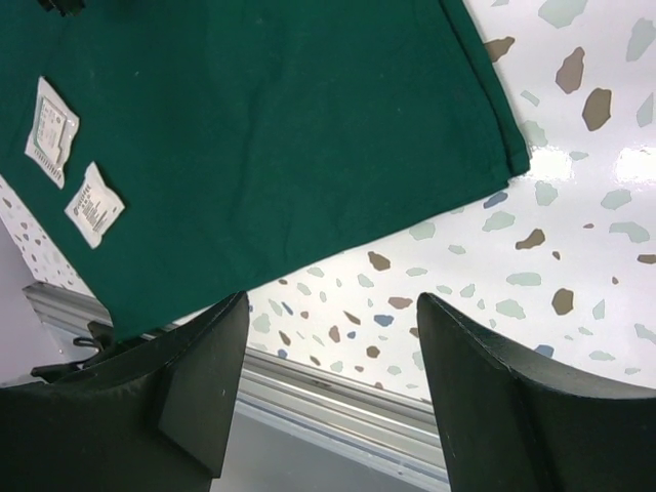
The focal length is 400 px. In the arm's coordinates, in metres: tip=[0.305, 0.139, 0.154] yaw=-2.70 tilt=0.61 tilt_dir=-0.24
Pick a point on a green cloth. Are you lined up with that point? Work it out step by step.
Green cloth: pixel (270, 135)
Going straight down, the gripper lands at: (440, 186)
Gap right in the image ≈ -0.132 m
Gap up in the image ≈ 0.018 m
Image right, in the arm's axes = (cos(yaw), sin(yaw)) = (cos(-2.70), sin(-2.70)) = (-0.904, -0.427)
Image up, in the arm's axes = (-sin(yaw), cos(yaw)) = (0.427, -0.904)
Move = gap right × image right + gap up × image up = -0.132 × (-0.904, -0.427) + 0.018 × (0.427, -0.904) = (0.127, 0.040) m
Target = tip + move = (0.305, 0.139) + (0.127, 0.040) = (0.432, 0.179) m
Distance to move = √(0.127² + 0.040²) = 0.133 m
Lined up (within 0.02 m)? 0.133 ≥ 0.02, so no
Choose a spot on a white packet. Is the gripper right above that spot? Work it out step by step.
White packet: pixel (55, 125)
Going straight down, the gripper lands at: (440, 186)
Gap right in the image ≈ -0.415 m
Gap up in the image ≈ 0.000 m
Image right, in the arm's axes = (cos(yaw), sin(yaw)) = (cos(-2.70), sin(-2.70)) = (-0.904, -0.427)
Image up, in the arm's axes = (-sin(yaw), cos(yaw)) = (0.427, -0.904)
Move = gap right × image right + gap up × image up = -0.415 × (-0.904, -0.427) + 0.000 × (0.427, -0.904) = (0.375, 0.177) m
Target = tip + move = (0.305, 0.139) + (0.375, 0.177) = (0.680, 0.316) m
Distance to move = √(0.375² + 0.177²) = 0.415 m
Lined up (within 0.02 m)? 0.415 ≥ 0.02, so no
